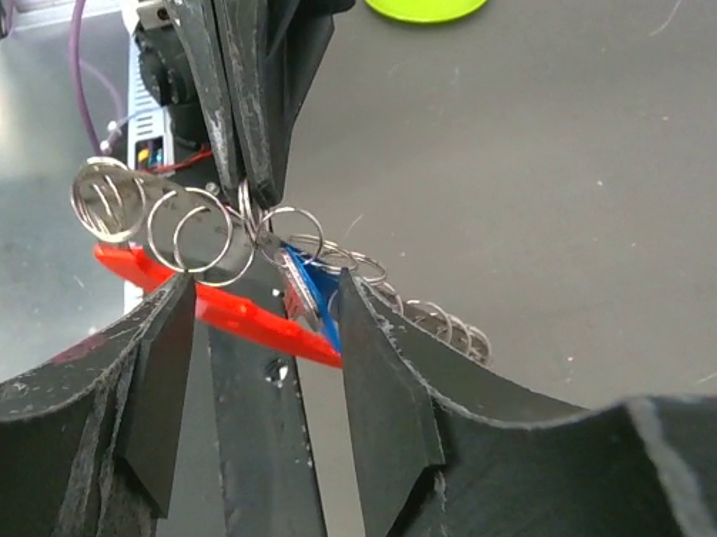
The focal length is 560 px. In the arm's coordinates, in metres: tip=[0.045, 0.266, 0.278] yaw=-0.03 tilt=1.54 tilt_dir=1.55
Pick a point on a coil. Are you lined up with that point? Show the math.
Coil: at (124, 204)
Where the gripper would land, going straight down: (316, 495)
Error right in the picture: about -0.037 m
Error up in the picture: about 0.018 m
Picture right, in the arm's axes = (cos(yaw), sin(yaw)) = (cos(-0.03), sin(-0.03)) = (1.000, -0.030)
Picture up, in the arm's axes = (-sin(yaw), cos(yaw)) = (0.030, 1.000)
Move = error right * picture right + error up * picture up = -0.037 * (1.000, -0.030) + 0.018 * (0.030, 1.000) = (-0.036, 0.019) m
New position = tip + move = (0.045, 0.266) + (-0.036, 0.019) = (0.009, 0.285) m
Length of the move = sqrt((-0.036)^2 + 0.019^2) = 0.041 m
Lined up (within 0.02 m)? 0.041 >= 0.02, so no
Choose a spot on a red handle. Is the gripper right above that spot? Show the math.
Red handle: at (231, 314)
Where the gripper would land, going straight down: (316, 495)
Error right in the picture: about -0.017 m
Error up in the picture: about 0.014 m
Picture right, in the arm's axes = (cos(yaw), sin(yaw)) = (cos(-0.03), sin(-0.03)) = (1.000, -0.030)
Picture up, in the arm's axes = (-sin(yaw), cos(yaw)) = (0.030, 1.000)
Move = error right * picture right + error up * picture up = -0.017 * (1.000, -0.030) + 0.014 * (0.030, 1.000) = (-0.017, 0.015) m
New position = tip + move = (0.045, 0.266) + (-0.017, 0.015) = (0.028, 0.281) m
Length of the move = sqrt((-0.017)^2 + 0.015^2) = 0.023 m
Lined up (within 0.02 m)? 0.023 >= 0.02, so no
